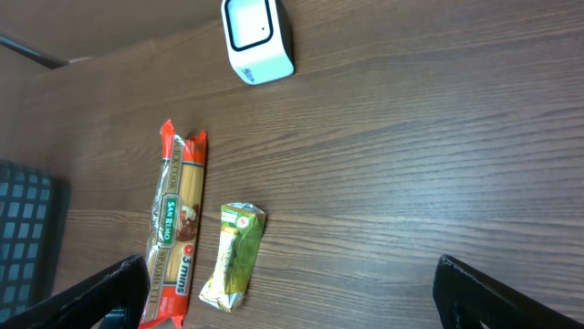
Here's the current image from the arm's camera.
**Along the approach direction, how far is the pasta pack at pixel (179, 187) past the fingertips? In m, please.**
0.322 m

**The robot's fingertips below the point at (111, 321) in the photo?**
No

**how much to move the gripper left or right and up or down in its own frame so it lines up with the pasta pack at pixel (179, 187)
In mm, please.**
Left 170 mm and down 150 mm

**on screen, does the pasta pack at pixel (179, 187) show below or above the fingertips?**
Above

